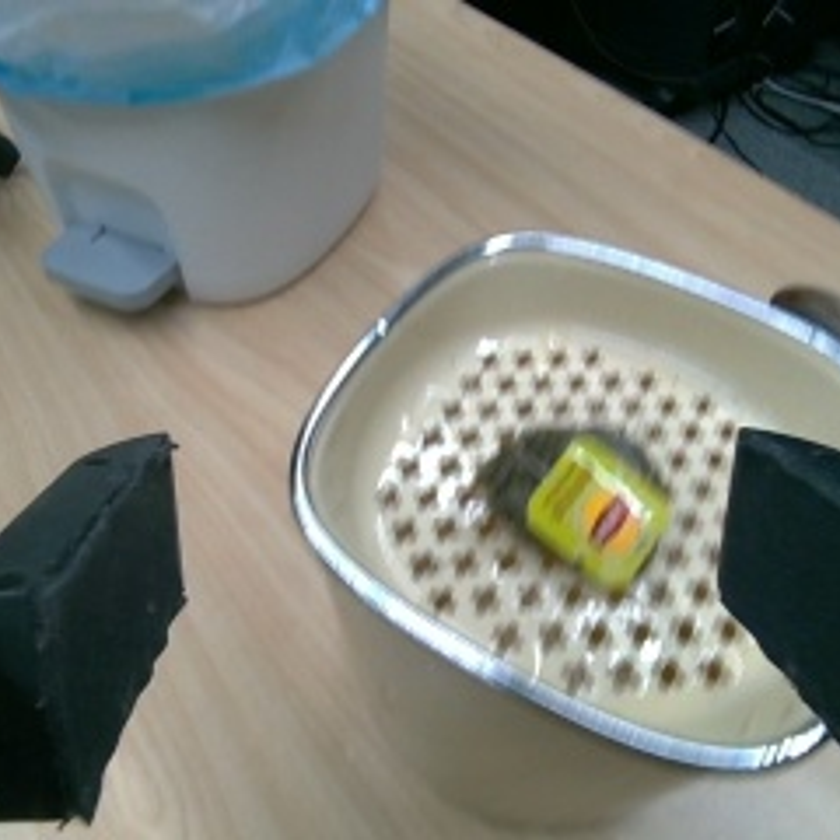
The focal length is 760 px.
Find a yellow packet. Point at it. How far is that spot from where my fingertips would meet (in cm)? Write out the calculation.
Where the fingertips would meet: pixel (443, 463), depth: about 11.2 cm
Yellow packet: pixel (596, 512), depth: about 19.2 cm
Ahead = object depth - fingertip depth = 19.2 - 11.2 = 8.0 cm
Right of the fingertips: about 4.5 cm
Down from the fingertips: about 1.7 cm
Total distance = sqrt(ahead^2 + right^2 + down^2) = sqrt(8.0^2 + 4.5^2 + 1.7^2) = 9.3 cm
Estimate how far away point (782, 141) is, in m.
1.714
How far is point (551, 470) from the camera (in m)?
0.202
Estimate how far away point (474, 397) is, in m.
0.230
